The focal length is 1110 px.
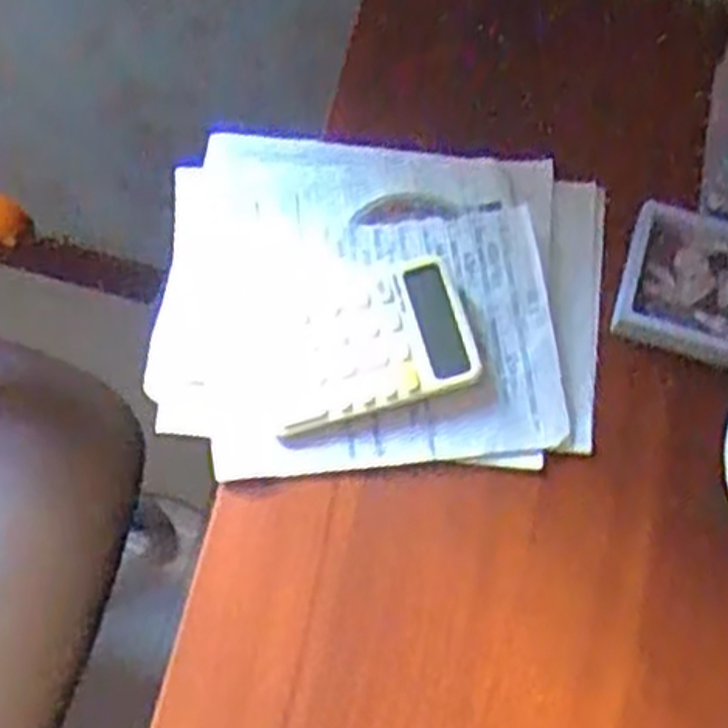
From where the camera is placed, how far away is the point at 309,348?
0.654 meters

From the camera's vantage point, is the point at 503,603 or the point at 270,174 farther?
the point at 270,174

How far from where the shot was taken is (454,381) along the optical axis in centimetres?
65.2

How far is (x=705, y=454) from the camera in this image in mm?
640

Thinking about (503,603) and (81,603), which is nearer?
(503,603)

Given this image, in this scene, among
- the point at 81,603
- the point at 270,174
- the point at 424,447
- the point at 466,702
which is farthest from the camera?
the point at 81,603

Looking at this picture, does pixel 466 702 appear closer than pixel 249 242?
Yes

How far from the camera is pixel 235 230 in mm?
695

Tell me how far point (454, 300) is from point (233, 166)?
0.578ft

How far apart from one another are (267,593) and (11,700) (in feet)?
1.364

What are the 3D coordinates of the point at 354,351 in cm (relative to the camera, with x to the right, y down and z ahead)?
(-0.5, -0.7, 66.0)

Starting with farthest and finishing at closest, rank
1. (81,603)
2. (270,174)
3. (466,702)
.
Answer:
1. (81,603)
2. (270,174)
3. (466,702)

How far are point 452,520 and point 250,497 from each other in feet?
0.377

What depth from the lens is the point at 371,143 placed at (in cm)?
77.5

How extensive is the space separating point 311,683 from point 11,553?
0.416 meters

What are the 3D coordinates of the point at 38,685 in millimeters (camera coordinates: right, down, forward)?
(-267, 263, 909)

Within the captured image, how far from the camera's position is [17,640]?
0.899m

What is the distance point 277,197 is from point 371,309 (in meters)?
0.109

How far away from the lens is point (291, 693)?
579 mm

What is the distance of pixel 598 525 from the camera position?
24.67 inches

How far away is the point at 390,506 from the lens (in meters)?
0.631

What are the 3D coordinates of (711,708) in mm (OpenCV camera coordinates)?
(189, 187, 589)

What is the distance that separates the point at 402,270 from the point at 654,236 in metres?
0.161
